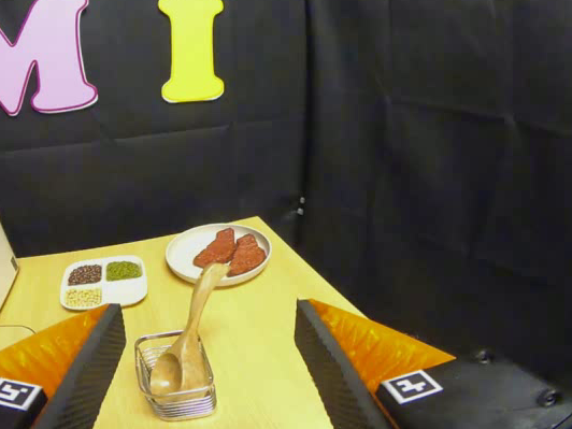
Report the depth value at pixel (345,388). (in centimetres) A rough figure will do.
9 cm
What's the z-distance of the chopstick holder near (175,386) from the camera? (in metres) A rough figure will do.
0.33 m
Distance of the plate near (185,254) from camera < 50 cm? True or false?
false
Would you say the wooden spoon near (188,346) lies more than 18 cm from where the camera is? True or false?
true
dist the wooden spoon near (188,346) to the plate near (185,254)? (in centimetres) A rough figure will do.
36 cm
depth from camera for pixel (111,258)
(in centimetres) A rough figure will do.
63 cm
